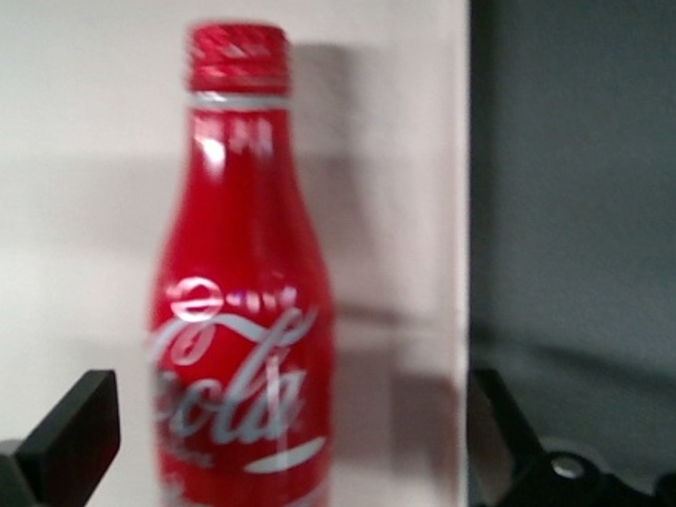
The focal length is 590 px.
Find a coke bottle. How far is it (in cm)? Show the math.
Pixel: (237, 317)
Endpoints: (155, 284), (328, 284)
Span in the image = 328 - 155 = 173 px
Real span ≈ 4.5 cm
Depth = focal length · real span / span in the image = 590 · 4.5 / 173 = 15.3 cm
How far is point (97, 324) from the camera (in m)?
0.221
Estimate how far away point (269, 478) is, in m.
0.148
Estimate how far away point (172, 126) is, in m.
0.205
